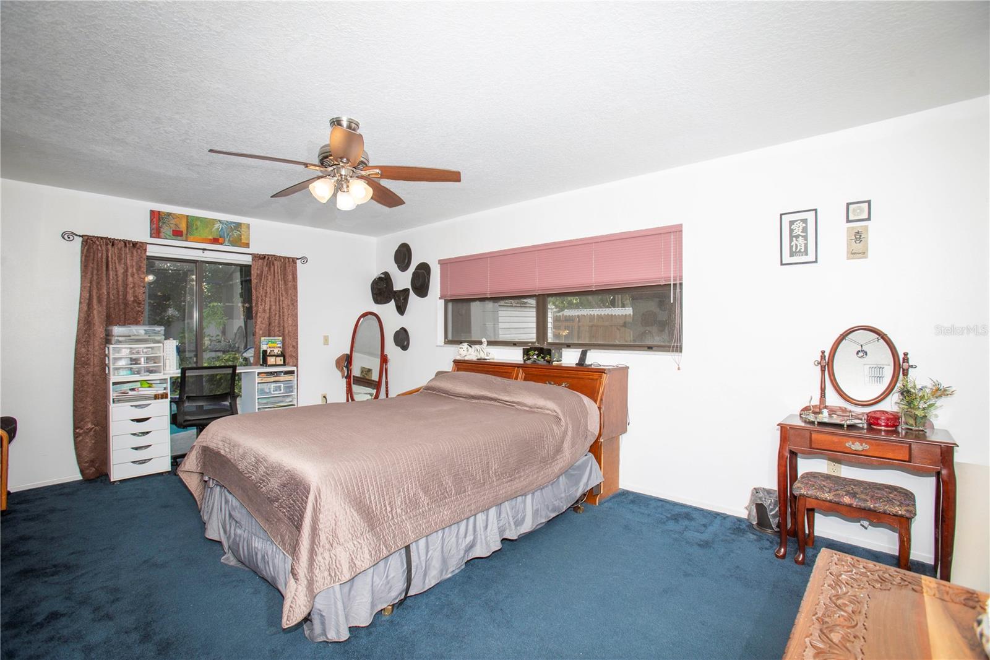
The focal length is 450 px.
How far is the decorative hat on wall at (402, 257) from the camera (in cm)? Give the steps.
Opposite edges: (403, 242), (403, 272)
True span ≈ 36.1 cm
Span in pixels = 272 - 242 = 30 px
Distance = focal length · true span / span in pixels = 450 · 36.1 / 30 = 541.5 cm
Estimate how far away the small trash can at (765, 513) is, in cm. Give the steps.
Opposite edges: (762, 487), (762, 532)
True span ≈ 28.7 cm
Span in pixels = 532 - 487 = 45 px
Distance = focal length · true span / span in pixels = 450 · 28.7 / 45 = 287.0 cm
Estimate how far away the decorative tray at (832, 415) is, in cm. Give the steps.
Opposite edges: (799, 412), (865, 420)
True span ≈ 37.3 cm
Span in pixels = √((865 - 799)² + (420 - 412)²) = 66 px
Distance = focal length · true span / span in pixels = 450 · 37.3 / 66 = 254.3 cm
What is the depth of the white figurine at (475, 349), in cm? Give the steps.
Opposite edges: (456, 357), (494, 357)
True span ≈ 36.9 cm
Span in pixels = 494 - 456 = 38 px
Distance = focal length · true span / span in pixels = 450 · 36.9 / 38 = 437.0 cm
